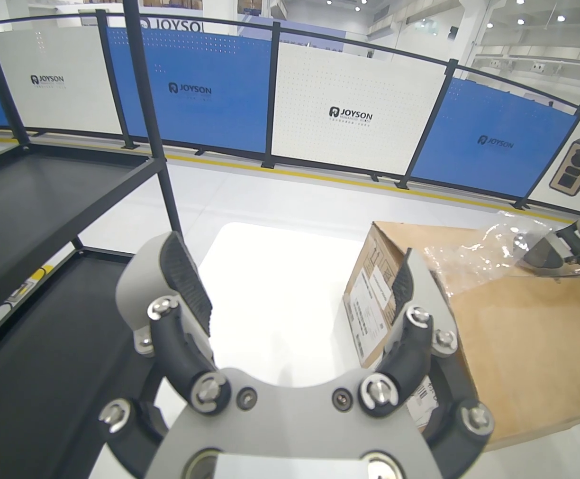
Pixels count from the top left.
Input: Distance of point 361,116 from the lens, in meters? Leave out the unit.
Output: 2.10
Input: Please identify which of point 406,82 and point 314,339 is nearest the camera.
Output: point 314,339
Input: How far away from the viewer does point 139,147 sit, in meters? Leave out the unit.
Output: 2.36
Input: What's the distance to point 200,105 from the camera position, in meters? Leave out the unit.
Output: 2.12
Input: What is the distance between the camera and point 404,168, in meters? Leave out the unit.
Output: 2.38
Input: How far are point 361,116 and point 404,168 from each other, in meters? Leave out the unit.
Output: 0.74
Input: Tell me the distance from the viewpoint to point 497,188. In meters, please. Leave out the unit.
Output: 2.40
